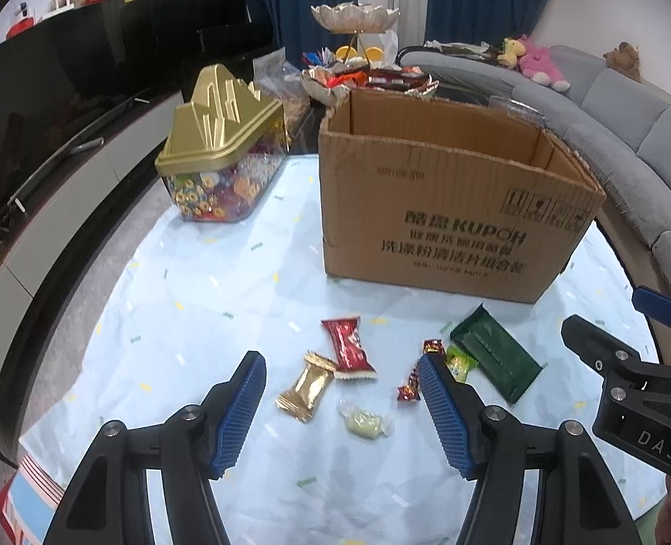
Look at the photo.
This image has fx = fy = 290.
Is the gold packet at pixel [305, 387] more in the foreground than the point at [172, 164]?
yes

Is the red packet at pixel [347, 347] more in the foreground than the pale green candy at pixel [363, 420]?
no

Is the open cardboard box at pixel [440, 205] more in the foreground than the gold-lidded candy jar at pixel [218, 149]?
yes

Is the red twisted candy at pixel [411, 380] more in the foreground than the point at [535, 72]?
yes

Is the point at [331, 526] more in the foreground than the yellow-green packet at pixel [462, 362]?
yes

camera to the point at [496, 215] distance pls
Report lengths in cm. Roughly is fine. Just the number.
19

